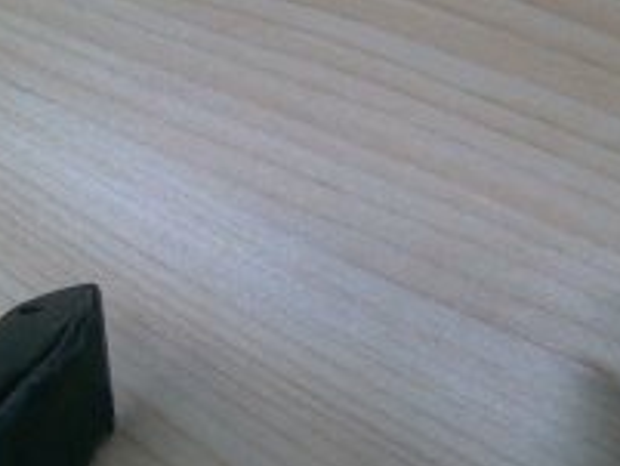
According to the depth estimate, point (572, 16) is 153 millimeters from the camera.
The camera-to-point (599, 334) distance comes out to 118 millimeters.
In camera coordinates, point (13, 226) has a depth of 133 millimeters.
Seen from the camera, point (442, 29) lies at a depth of 151 millimeters.
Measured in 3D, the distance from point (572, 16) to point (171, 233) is 102 millimeters.
